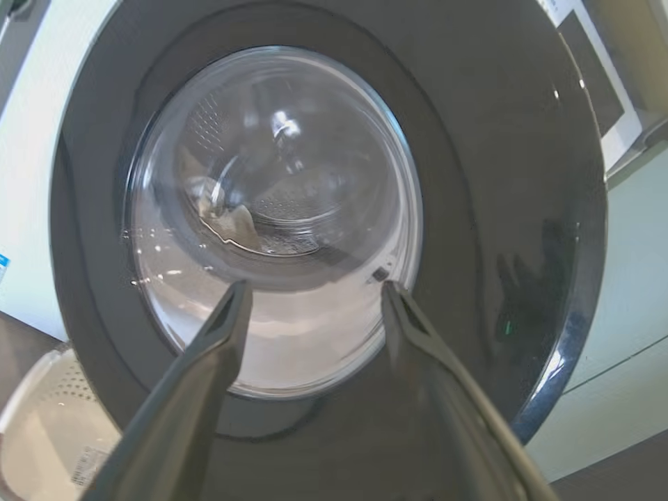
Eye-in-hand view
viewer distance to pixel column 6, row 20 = 11.3 in
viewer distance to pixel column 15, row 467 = 15.9 in
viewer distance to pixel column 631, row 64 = 14.7 in
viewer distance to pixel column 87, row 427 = 19.4 in
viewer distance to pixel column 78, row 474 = 18.2 in
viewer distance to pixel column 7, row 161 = 13.8 in
